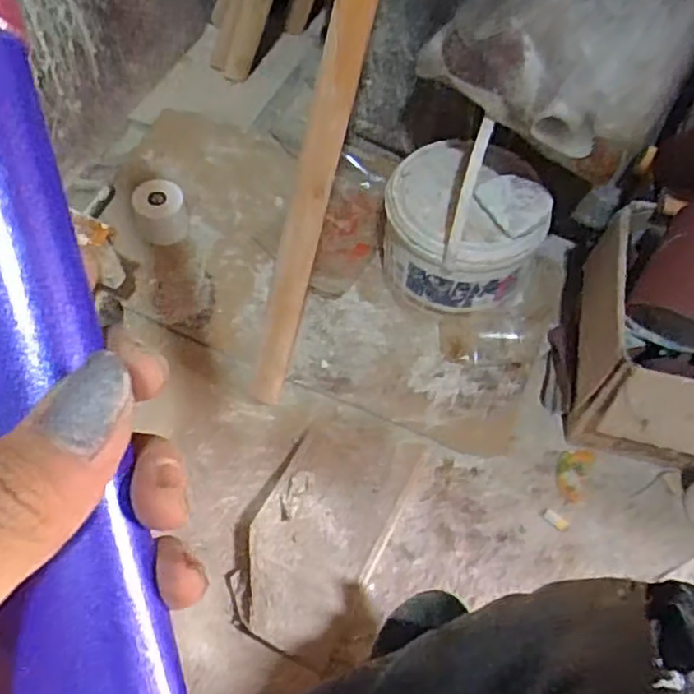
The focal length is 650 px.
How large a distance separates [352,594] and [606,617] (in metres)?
0.341

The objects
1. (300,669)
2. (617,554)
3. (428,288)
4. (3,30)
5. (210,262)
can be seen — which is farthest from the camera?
(210,262)

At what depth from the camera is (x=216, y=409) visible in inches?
28.74

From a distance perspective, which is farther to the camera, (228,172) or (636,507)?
(228,172)

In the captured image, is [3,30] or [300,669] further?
[300,669]

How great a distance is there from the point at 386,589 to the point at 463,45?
0.523m

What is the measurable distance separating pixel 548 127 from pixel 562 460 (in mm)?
351

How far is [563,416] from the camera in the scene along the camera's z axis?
734 mm

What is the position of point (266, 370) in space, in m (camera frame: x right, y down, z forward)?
(-0.087, 0.025, 0.698)

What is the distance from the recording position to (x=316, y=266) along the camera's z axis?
0.826m

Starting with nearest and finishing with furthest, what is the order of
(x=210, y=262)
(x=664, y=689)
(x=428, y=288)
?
(x=664, y=689) → (x=428, y=288) → (x=210, y=262)

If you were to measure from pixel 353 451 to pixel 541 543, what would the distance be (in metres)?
0.214

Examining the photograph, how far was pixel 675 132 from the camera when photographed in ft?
2.196

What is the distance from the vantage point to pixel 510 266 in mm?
702

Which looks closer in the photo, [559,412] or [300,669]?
[300,669]

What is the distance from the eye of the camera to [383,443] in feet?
2.319

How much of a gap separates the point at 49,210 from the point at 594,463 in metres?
0.677

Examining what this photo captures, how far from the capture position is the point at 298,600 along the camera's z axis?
612mm

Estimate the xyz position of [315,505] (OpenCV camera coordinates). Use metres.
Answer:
(-0.033, 0.164, 0.669)

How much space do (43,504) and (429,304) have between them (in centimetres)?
67.0

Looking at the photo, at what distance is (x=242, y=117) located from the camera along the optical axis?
967 millimetres

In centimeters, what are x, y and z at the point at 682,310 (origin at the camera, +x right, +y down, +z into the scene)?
(30.9, -3.4, 59.7)

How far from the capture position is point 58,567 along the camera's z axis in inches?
5.23
